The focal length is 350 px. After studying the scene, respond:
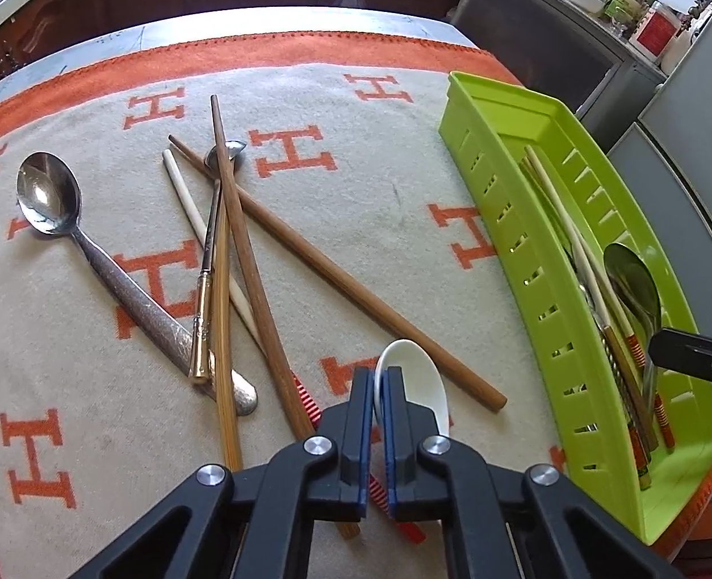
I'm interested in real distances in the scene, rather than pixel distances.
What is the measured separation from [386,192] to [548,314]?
0.364ft

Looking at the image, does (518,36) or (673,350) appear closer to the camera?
(673,350)

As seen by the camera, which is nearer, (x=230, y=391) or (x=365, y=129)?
(x=230, y=391)

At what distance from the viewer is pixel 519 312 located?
176 mm

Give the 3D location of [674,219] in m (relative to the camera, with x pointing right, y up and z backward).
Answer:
(0.579, 0.126, -0.430)

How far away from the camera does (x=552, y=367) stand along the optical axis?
152mm

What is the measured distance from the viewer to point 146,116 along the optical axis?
0.628ft

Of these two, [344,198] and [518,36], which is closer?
[344,198]

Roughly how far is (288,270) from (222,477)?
0.350 feet

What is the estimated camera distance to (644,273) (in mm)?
167

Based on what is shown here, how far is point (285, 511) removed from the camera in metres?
0.059

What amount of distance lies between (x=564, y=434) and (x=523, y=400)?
0.031 meters

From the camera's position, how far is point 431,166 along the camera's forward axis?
0.704 feet

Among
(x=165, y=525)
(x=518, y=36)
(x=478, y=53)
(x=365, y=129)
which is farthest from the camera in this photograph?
(x=518, y=36)

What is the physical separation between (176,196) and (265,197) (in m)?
0.051

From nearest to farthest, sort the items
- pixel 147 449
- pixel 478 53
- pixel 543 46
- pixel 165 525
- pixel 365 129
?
pixel 165 525, pixel 147 449, pixel 365 129, pixel 478 53, pixel 543 46

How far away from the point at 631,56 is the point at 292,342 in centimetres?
74.2

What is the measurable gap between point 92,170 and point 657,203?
2.600ft

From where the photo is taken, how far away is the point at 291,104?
219mm

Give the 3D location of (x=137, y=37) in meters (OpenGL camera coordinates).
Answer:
(-0.248, 0.273, -0.252)

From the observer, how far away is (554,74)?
58.8cm

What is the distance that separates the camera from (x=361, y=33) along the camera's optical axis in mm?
296

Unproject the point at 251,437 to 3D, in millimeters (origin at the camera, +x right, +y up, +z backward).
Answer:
(-42, -58, -126)
